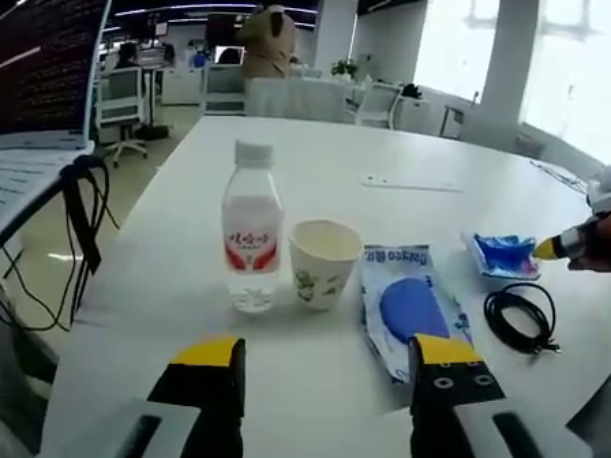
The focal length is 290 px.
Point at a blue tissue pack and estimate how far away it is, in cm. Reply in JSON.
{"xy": [502, 254], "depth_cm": 36.3}
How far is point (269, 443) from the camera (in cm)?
16.8
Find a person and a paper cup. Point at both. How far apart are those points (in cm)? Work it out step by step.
Person: at (267, 42), depth ~ 198.4 cm
Paper cup: at (325, 262), depth ~ 25.9 cm
Offset across the image ~ 149.9 cm
Depth offset = 198.4 - 25.9 = 172.5 cm
Distance = sqrt(offset across the image**2 + depth offset**2) = sqrt(149.9**2 + 172.5**2) = 228.5 cm
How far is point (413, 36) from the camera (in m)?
4.192
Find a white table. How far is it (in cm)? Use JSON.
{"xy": [292, 435], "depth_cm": 17.8}
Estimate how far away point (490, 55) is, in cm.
277.5
